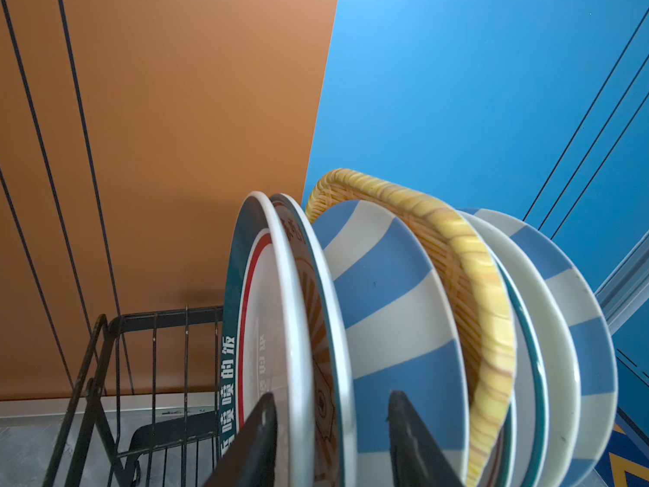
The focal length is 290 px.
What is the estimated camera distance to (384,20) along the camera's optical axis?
0.259 metres

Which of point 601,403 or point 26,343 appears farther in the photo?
point 26,343

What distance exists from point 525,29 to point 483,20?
0.049m

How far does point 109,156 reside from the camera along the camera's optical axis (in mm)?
281

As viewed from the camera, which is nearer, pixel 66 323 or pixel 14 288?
pixel 14 288

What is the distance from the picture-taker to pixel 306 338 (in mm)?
90

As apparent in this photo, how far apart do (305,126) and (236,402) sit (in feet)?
0.785

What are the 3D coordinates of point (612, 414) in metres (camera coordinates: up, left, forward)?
(-0.085, -0.153, 0.151)

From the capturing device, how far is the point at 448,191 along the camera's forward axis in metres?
0.365

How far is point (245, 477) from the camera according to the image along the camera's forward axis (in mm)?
65

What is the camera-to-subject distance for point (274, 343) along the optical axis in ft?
0.571

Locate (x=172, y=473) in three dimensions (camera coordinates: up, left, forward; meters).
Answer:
(-0.261, 0.183, 0.362)

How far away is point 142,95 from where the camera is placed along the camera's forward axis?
26.0 cm

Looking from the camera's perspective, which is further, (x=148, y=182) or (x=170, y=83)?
(x=148, y=182)

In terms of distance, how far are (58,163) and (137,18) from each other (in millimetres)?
145

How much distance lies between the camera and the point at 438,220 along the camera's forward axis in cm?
12.6

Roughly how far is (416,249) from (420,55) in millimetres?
227

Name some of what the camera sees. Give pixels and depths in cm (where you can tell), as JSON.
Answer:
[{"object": "yellow plate", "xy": [480, 274], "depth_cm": 10.9}, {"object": "plates", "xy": [396, 301]}]
